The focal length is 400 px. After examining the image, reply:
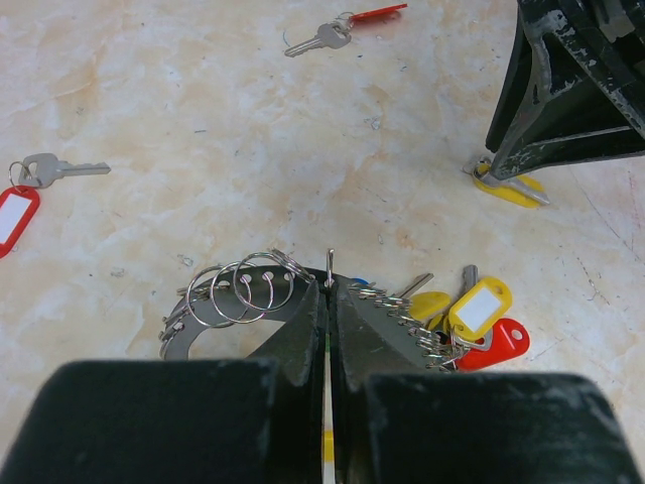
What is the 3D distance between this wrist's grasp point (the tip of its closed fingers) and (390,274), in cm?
9.1

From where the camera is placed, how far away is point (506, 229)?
24.9cm

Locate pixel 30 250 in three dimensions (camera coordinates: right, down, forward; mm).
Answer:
(-172, 5, 225)

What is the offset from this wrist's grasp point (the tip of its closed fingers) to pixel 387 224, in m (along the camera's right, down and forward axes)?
(0.036, -0.030, 0.096)

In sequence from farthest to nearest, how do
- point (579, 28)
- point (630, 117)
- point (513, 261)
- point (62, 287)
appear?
point (513, 261) → point (62, 287) → point (630, 117) → point (579, 28)

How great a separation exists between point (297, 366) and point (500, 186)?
22.3 cm

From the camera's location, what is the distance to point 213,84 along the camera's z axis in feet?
0.910

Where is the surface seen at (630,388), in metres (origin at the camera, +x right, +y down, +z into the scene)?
(0.169, 0.081, 0.217)

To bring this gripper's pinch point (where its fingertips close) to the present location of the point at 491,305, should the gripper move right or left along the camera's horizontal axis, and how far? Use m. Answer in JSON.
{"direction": "right", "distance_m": 0.092}

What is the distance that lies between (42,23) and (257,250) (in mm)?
244

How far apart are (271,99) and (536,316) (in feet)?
0.726

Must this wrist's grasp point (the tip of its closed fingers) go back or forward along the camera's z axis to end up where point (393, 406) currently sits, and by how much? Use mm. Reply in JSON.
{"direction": "back", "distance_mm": 117}

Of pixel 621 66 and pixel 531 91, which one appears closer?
pixel 621 66

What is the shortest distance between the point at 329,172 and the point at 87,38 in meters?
0.209

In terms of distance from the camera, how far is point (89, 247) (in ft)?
0.748

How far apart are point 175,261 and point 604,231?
26.9cm

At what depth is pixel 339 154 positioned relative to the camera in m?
0.262

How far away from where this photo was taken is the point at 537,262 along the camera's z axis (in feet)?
0.792

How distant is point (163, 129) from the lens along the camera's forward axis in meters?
0.261

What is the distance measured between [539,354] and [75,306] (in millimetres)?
261

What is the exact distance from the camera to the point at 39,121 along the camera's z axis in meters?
0.258

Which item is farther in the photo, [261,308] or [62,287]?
[62,287]

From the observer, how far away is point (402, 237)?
9.54 inches

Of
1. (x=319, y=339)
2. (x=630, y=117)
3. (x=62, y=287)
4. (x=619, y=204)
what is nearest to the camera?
(x=319, y=339)

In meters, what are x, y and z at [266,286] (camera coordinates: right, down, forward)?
(-0.022, 0.016, 0.144)

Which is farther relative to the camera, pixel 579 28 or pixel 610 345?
pixel 610 345

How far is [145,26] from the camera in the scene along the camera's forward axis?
29.4cm
